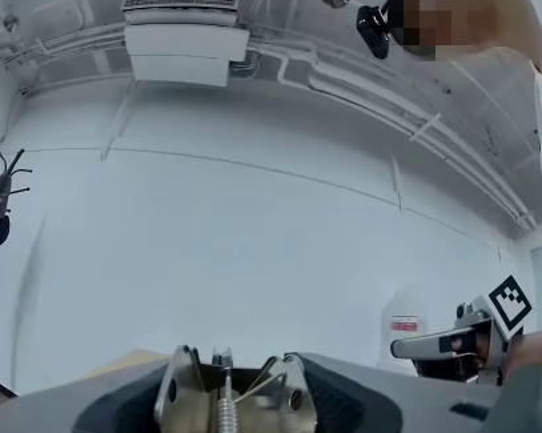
Question: Given the point at (x=414, y=255) and the point at (x=253, y=356), return the one farther from the camera. Reply in plain English.
Answer: Of the two, the point at (x=414, y=255) and the point at (x=253, y=356), the farther is the point at (x=414, y=255).

Question: Work out how much farther the point at (x=92, y=96) lies from the camera than the point at (x=301, y=269) does. Reply in plain English.
Answer: The depth of the point at (x=92, y=96) exceeds that of the point at (x=301, y=269) by 0.9 feet.

Question: the camera and the point at (x=394, y=304) less than 2 feet apart?
Answer: No.

Question: Can you tell me whether the point at (x=354, y=128) or the point at (x=350, y=200) is closer to the camera? Reply in plain English.
Answer: In the comparison between the point at (x=354, y=128) and the point at (x=350, y=200), the closer to the camera is the point at (x=350, y=200).

